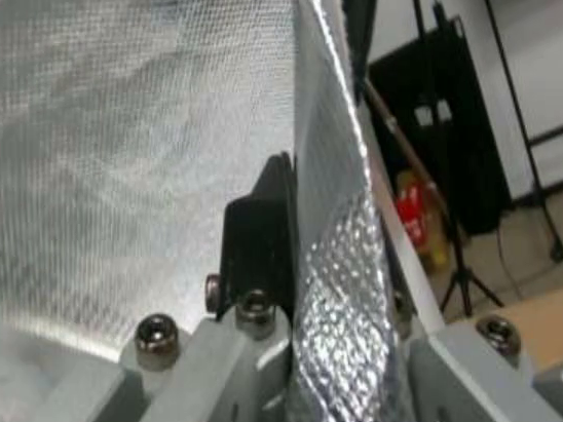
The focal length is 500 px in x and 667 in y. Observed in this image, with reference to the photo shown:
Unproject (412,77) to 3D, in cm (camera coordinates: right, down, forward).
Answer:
(66.2, -51.2, 255.5)

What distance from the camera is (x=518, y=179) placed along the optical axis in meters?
2.620

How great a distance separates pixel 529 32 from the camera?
2466 mm

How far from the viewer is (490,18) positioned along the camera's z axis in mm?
2405

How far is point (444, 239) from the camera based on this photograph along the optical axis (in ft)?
8.404

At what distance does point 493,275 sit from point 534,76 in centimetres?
80.7

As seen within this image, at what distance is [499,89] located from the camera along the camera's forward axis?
2.498 metres

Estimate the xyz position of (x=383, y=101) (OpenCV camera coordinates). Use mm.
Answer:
(531, -435, 2636)

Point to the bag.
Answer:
(96, 136)

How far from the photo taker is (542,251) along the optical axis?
2294 millimetres

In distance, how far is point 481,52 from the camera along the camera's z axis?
2462 mm

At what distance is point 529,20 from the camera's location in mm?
2452
